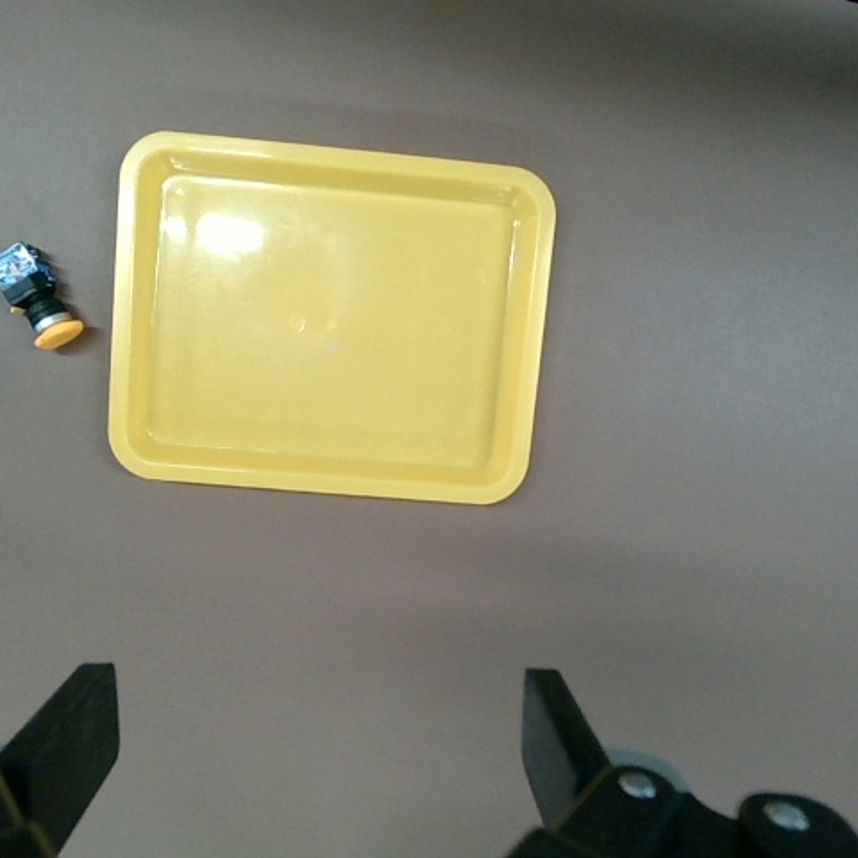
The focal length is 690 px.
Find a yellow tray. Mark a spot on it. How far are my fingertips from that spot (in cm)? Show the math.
Where the fingertips would meet: pixel (327, 683), depth ≈ 16.4 cm
Yellow tray: pixel (331, 338), depth ≈ 56.2 cm
Forward = object depth - fingertip depth = 56.2 - 16.4 = 39.8 cm
Right of the fingertips ≈ -2.3 cm
Down from the fingertips ≈ -13.5 cm
Total distance = √(forward² + right² + down²) = √(39.8² + (-2.3)² + (-13.5)²) = 42.1 cm
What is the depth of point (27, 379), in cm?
55.6
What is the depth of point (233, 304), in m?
0.555
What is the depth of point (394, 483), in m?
0.561
